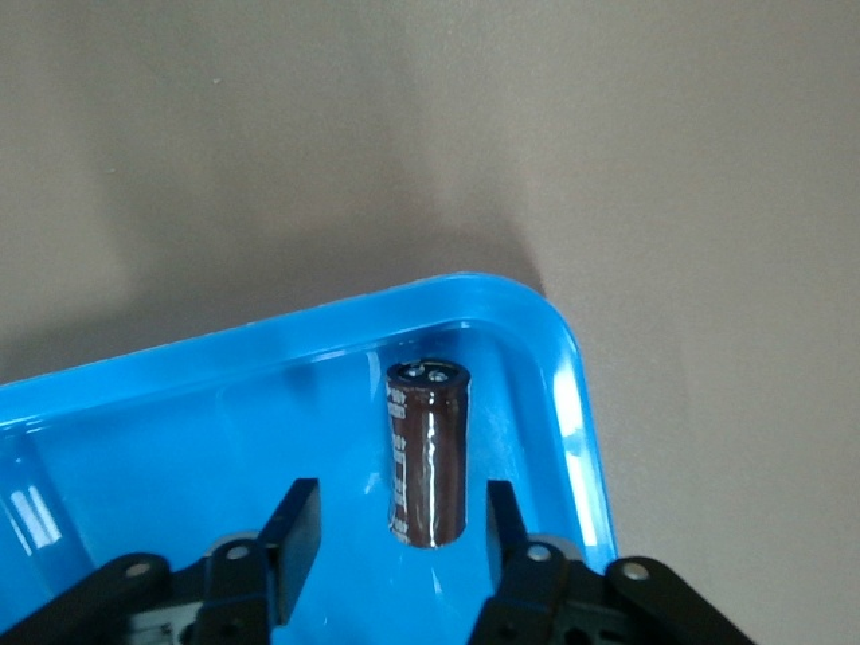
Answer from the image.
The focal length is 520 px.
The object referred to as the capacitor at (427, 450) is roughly 7cm long.
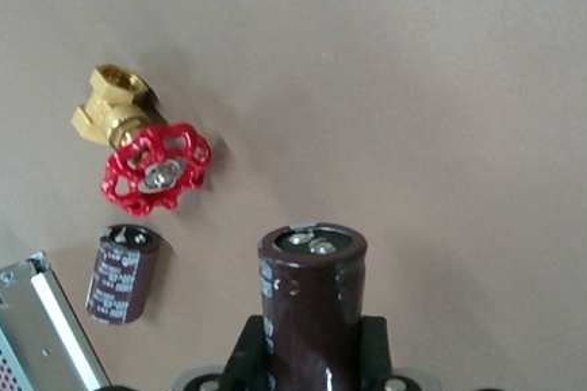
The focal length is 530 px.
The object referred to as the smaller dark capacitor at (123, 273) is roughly 5cm long.
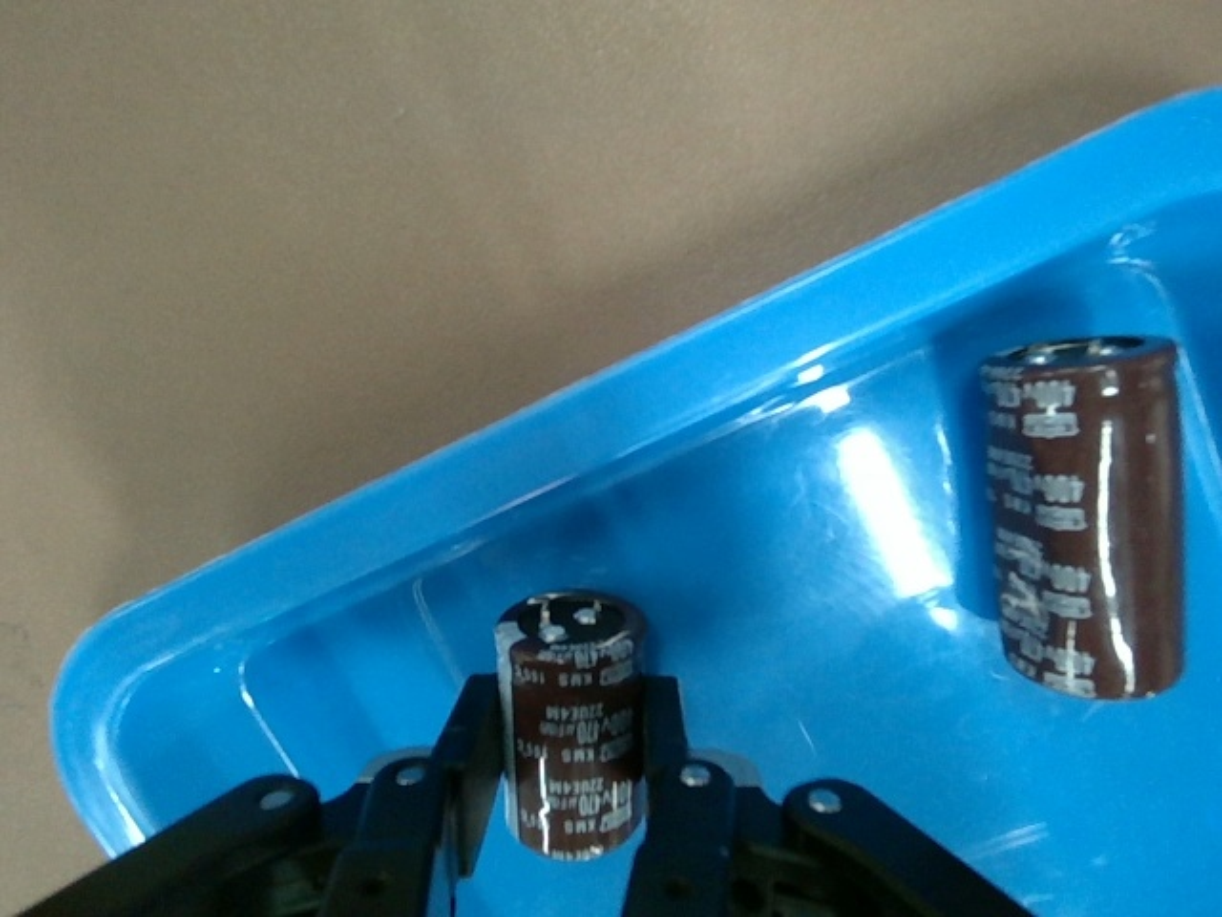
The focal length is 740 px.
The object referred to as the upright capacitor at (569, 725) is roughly 5cm long.
